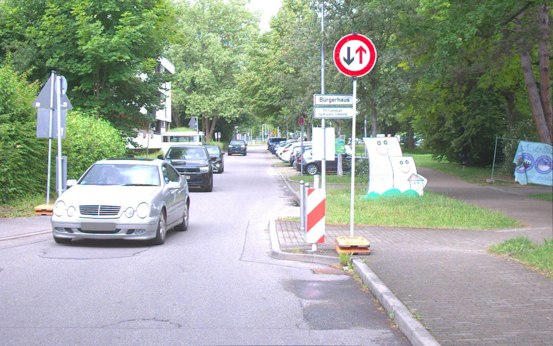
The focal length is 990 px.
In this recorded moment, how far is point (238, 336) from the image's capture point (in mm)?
8146

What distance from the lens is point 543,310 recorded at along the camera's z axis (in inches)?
341

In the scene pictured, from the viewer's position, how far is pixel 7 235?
16479mm

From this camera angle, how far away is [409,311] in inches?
345

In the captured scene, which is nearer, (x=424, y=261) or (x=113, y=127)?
(x=424, y=261)

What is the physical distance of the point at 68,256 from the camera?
13.9 meters

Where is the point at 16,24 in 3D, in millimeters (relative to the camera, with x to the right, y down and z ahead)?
(-9830, -5501, 37629)

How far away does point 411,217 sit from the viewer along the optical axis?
2067cm

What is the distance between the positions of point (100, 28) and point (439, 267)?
82.2 ft

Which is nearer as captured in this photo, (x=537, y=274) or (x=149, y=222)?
(x=537, y=274)

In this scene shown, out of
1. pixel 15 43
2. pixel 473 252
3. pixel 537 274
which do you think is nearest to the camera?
pixel 537 274

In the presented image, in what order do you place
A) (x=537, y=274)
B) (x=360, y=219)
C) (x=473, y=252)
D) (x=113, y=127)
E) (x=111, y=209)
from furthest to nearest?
(x=113, y=127), (x=360, y=219), (x=111, y=209), (x=473, y=252), (x=537, y=274)

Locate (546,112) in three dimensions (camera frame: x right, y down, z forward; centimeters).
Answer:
(1163, -243, 4223)

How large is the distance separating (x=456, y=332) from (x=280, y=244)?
8003 mm

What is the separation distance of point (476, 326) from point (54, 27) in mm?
29179

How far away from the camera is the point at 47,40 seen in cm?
3554

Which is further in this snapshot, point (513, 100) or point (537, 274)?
point (513, 100)

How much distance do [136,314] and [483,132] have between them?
4312 cm

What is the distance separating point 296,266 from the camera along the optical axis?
13.0 metres

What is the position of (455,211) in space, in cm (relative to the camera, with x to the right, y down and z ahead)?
(429, 100, 2347)

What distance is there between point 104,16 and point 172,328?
2708 cm

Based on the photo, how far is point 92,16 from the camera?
35.0 meters

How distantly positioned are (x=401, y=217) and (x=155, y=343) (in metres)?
14.2
